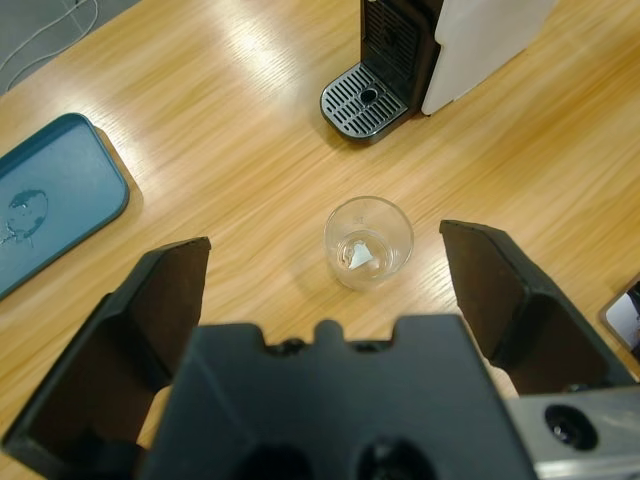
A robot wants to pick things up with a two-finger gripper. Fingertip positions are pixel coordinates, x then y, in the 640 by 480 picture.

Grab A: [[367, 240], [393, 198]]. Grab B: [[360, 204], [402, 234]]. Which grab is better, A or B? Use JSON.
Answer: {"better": "A", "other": "finger_hits_object"}

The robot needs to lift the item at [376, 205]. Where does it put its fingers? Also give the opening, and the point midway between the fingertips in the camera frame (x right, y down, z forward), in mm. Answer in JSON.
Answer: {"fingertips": [[355, 184], [371, 235]], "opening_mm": 51, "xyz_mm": [33, -45, 268]}

